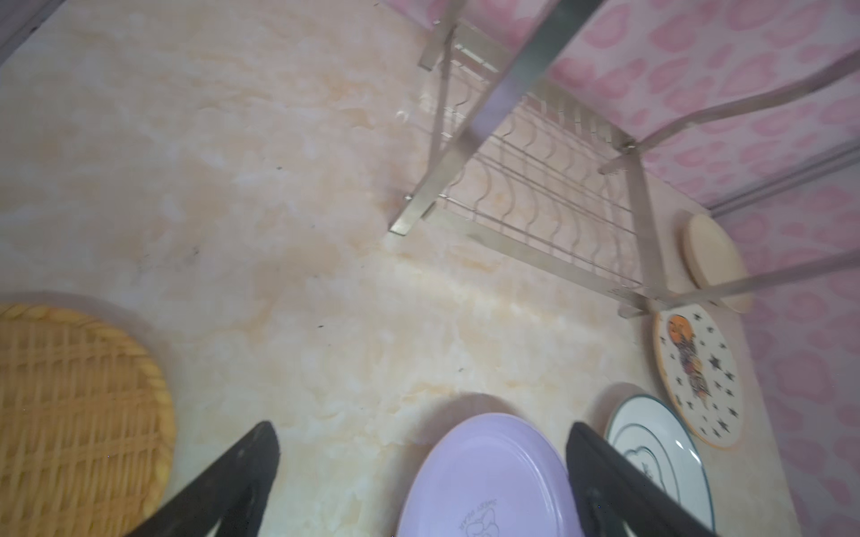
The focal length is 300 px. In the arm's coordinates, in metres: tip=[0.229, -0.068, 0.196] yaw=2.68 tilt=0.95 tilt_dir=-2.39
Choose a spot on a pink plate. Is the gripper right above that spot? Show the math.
Pink plate: pixel (491, 487)
Spot straight below the gripper: (317, 421)
Gap right in the image ≈ 0.168 m
Gap up in the image ≈ -0.058 m
Image right, in the arm's axes = (cos(yaw), sin(yaw)) = (cos(2.68), sin(2.68)) = (-0.895, 0.445)
Image up, in the arm's axes = (-sin(yaw), cos(yaw)) = (-0.445, -0.895)
Move = gap right × image right + gap up × image up = 0.168 × (-0.895, 0.445) + (-0.058) × (-0.445, -0.895) = (-0.125, 0.127) m
Target = tip + move = (0.229, -0.068) + (-0.125, 0.127) = (0.104, 0.059) m
Distance to move = √((-0.125)² + 0.127²) = 0.178 m
Lined up (within 0.02 m)? 0.178 ≥ 0.02, so no
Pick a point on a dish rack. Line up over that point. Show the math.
Dish rack: pixel (533, 181)
Spot straight below the gripper: (317, 421)
Gap right in the image ≈ 0.276 m
Gap up in the image ≈ 0.299 m
Image right, in the arm's axes = (cos(yaw), sin(yaw)) = (cos(2.68), sin(2.68)) = (-0.895, 0.445)
Image up, in the arm's axes = (-sin(yaw), cos(yaw)) = (-0.445, -0.895)
Move = gap right × image right + gap up × image up = 0.276 × (-0.895, 0.445) + 0.299 × (-0.445, -0.895) = (-0.380, -0.145) m
Target = tip + move = (0.229, -0.068) + (-0.380, -0.145) = (-0.151, -0.213) m
Distance to move = √((-0.380)² + (-0.145)²) = 0.407 m
Already lined up (within 0.02 m)? 0.407 ≥ 0.02, so no
